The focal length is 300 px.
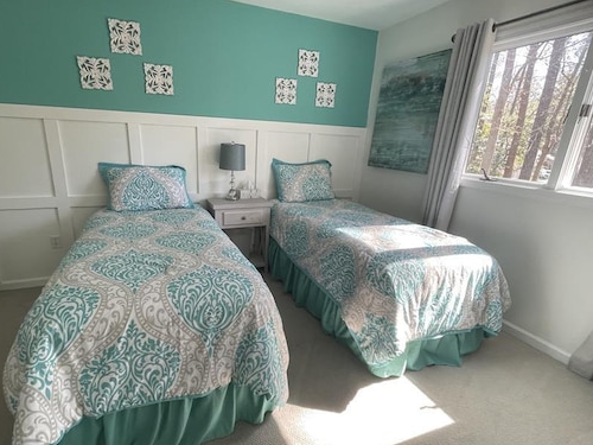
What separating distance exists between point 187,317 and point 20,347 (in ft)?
1.84

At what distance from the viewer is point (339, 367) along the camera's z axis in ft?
5.94

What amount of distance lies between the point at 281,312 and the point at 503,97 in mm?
2374

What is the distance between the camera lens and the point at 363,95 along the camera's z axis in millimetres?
3420

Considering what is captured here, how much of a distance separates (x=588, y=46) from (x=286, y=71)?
2122 millimetres

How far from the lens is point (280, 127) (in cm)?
308

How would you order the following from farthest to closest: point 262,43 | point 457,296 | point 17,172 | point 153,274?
1. point 262,43
2. point 17,172
3. point 457,296
4. point 153,274

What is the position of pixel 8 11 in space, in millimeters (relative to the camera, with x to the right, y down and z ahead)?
(-2021, -1475, 1957)

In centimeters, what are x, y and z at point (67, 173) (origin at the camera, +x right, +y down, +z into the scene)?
(-191, -40, 230)

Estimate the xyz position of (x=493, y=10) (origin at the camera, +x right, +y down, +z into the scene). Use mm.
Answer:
(1399, -1524, 2385)

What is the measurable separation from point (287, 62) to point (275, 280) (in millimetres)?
2123

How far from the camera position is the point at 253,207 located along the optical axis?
2.76m

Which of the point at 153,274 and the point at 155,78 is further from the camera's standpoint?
the point at 155,78

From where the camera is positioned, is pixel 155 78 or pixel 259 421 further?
pixel 155 78

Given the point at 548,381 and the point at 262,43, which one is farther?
the point at 262,43

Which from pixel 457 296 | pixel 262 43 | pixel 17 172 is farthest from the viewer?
pixel 262 43

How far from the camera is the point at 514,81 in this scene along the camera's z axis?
7.97 ft

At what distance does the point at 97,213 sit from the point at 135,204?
0.96 ft

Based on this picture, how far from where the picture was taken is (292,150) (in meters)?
3.21

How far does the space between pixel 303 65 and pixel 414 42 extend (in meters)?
1.04

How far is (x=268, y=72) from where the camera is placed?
2.91m

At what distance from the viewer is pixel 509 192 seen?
2335mm

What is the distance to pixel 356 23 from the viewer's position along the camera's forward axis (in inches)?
123
